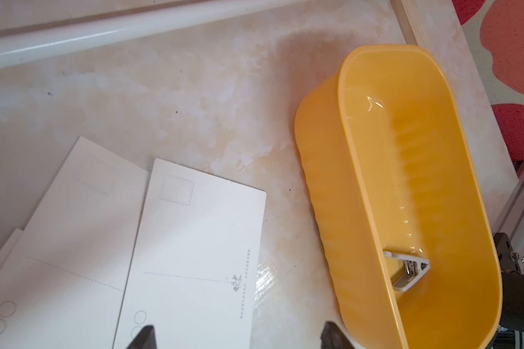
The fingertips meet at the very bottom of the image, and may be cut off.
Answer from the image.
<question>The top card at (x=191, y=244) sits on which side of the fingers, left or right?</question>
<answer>left</answer>
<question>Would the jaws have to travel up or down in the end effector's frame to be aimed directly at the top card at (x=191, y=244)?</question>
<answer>down</answer>
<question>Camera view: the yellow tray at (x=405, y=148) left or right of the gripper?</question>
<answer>right</answer>
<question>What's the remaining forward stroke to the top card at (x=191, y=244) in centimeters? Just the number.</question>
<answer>9.2</answer>
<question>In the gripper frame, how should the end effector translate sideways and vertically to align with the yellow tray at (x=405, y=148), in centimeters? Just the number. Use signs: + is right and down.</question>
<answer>(18.4, 2.4)</answer>
